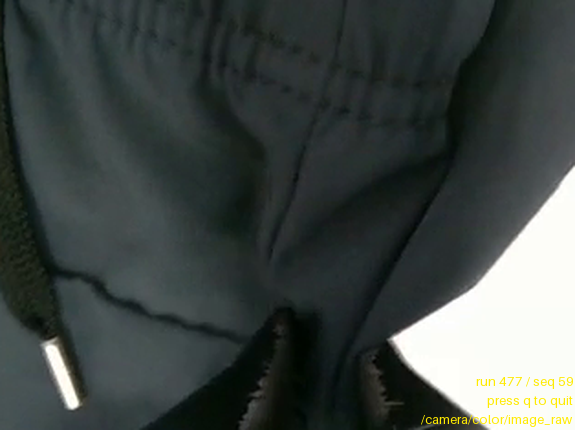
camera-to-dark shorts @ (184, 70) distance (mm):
129
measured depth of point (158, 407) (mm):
157
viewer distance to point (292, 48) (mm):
123
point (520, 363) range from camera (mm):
171
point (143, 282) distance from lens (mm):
147
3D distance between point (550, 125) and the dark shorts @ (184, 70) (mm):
63
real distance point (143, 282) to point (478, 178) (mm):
69
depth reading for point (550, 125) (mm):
122
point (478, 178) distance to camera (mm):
125
